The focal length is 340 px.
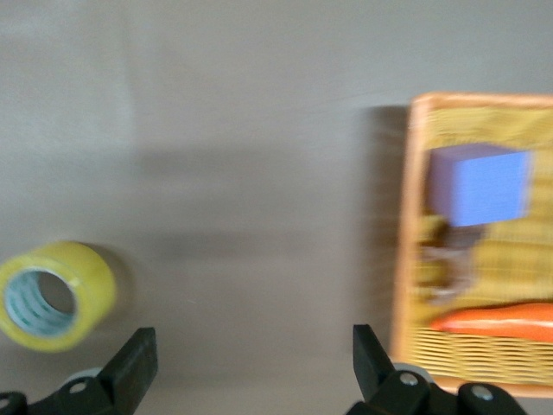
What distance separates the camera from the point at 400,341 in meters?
0.320

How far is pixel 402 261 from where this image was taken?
0.298m

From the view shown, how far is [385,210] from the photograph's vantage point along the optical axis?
35.9 centimetres

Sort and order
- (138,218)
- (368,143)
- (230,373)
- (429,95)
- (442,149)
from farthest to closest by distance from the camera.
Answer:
(230,373), (138,218), (368,143), (442,149), (429,95)

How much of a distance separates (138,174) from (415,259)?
1.016ft

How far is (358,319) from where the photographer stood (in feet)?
1.252

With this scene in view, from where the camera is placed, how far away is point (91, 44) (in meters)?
0.344

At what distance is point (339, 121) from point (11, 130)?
1.158 feet

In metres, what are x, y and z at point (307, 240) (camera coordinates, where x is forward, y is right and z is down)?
(0.369, 0.031, 0.035)

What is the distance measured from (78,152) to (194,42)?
17.3cm

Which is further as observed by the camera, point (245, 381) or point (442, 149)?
point (245, 381)

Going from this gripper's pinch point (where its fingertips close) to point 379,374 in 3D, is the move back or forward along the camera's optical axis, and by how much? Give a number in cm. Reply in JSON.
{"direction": "back", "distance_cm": 5.1}

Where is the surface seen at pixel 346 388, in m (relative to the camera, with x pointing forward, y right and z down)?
(0.397, 0.080, 0.215)

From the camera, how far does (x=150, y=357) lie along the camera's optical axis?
0.468 ft

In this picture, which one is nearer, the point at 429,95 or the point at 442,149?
the point at 429,95

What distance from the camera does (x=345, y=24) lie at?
334mm

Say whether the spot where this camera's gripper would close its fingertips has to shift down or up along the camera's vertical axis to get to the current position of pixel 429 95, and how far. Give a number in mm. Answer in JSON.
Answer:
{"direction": "up", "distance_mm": 152}

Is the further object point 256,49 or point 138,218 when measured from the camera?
point 138,218

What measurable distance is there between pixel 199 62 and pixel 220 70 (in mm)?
24

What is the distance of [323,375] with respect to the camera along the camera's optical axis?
0.395m

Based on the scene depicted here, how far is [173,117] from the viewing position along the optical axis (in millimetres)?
354

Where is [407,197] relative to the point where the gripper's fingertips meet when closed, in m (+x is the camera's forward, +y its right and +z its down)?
(0.124, 0.122, -0.070)

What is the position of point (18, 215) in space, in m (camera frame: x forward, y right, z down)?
(0.374, -0.294, 0.008)

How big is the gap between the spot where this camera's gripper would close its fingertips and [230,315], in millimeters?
237

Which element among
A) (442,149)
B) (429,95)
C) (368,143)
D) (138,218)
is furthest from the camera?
(138,218)

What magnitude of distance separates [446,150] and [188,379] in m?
0.386

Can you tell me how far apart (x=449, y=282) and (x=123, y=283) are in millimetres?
361
